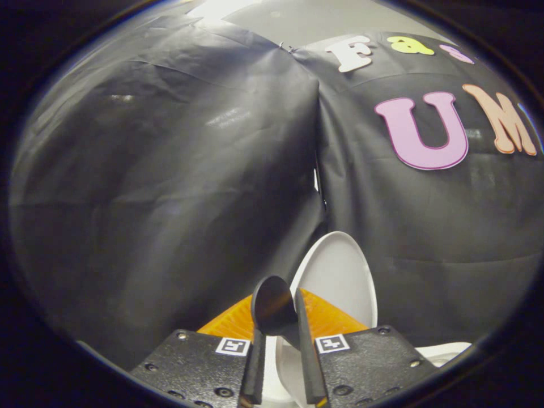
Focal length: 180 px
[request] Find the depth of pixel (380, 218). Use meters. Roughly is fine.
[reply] Approximately 0.45 meters.
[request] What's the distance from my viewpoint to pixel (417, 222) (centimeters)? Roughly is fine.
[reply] 38 centimeters from the camera.
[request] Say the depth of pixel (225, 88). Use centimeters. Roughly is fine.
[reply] I'd estimate 46 centimeters.
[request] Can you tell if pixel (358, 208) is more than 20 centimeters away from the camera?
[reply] Yep.
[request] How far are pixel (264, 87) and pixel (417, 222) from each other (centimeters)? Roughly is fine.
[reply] Around 71 centimeters, point to point.
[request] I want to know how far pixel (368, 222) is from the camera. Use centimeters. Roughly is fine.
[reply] About 48 centimeters.
